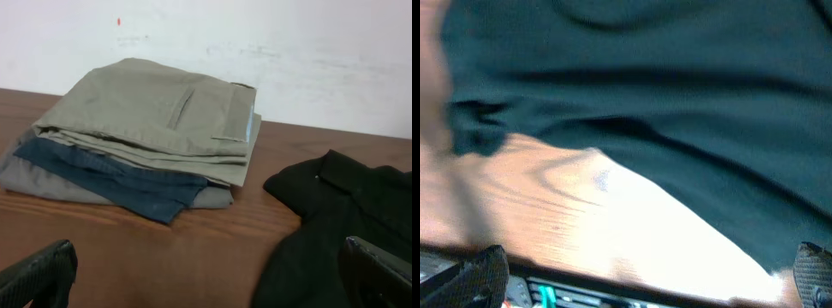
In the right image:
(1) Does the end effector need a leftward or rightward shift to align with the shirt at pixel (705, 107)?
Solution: Right.
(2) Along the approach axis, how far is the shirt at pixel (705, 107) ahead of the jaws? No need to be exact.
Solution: Approx. 212 mm.
